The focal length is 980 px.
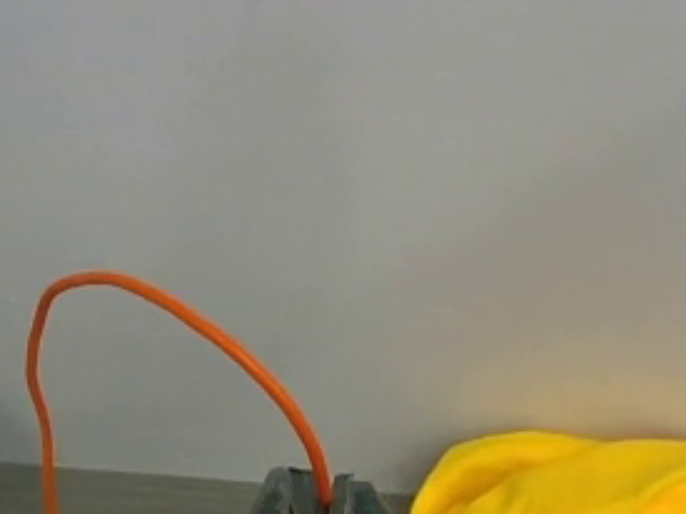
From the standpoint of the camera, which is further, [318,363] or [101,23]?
[318,363]

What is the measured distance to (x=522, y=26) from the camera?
0.447m

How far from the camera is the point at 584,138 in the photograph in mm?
485

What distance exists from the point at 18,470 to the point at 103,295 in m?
0.199

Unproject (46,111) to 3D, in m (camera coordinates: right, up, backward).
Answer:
(-0.144, 0.070, -0.488)

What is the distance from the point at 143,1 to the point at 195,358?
237mm

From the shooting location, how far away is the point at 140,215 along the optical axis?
0.531 metres

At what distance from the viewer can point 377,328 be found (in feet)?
1.909

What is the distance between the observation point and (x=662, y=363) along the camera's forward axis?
23.25 inches

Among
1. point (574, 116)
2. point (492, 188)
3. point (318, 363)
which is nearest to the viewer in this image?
point (574, 116)

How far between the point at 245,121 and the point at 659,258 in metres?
0.234

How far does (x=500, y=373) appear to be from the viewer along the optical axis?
0.603 meters

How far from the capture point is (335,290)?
0.562 m

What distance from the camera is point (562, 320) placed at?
1.868 feet

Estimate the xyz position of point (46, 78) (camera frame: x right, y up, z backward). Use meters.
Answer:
(-0.140, 0.083, -0.477)

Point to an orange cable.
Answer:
(125,283)

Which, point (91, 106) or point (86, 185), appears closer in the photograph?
point (91, 106)

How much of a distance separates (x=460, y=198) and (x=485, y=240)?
33mm
